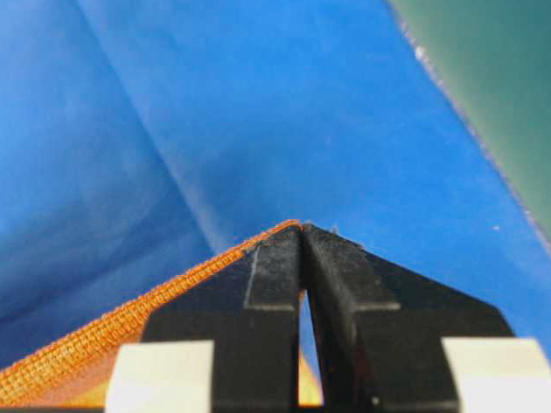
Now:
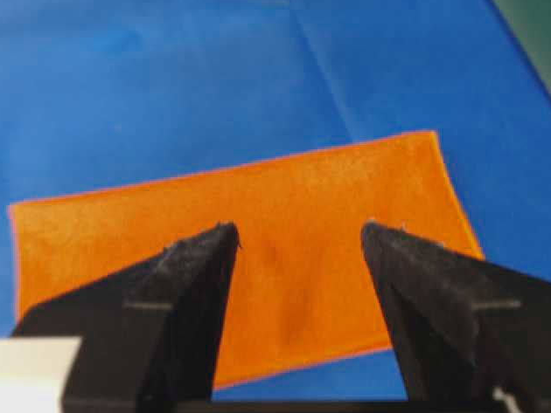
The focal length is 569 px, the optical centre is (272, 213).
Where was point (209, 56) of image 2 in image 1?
out of view
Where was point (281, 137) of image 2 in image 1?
out of view
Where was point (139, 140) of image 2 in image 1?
out of view
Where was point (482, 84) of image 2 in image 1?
out of view
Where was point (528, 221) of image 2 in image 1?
[314, 150]
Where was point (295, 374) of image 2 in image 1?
out of view
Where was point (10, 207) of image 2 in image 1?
out of view
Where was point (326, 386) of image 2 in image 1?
out of view
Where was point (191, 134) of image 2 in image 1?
out of view
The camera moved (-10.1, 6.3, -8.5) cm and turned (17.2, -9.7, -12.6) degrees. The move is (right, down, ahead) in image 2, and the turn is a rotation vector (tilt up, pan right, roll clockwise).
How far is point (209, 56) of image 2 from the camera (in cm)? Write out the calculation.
Match in image 1: out of view, so can't triangulate
Estimated depth ≈ 45.3 cm
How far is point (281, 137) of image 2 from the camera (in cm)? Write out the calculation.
Match in image 1: out of view, so can't triangulate
Estimated depth ≈ 41.1 cm
